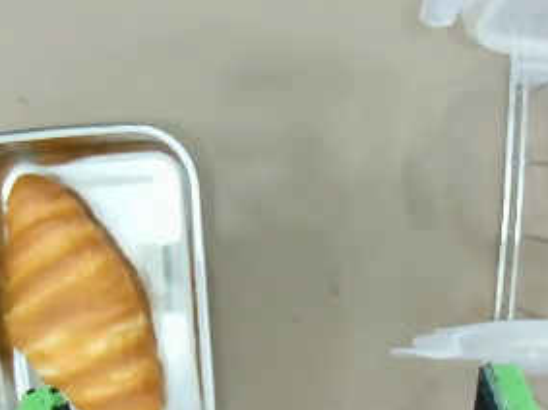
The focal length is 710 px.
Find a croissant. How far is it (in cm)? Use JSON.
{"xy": [78, 320], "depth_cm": 32.7}
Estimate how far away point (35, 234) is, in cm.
33.3
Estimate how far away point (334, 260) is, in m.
0.37
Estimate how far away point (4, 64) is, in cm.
35.9
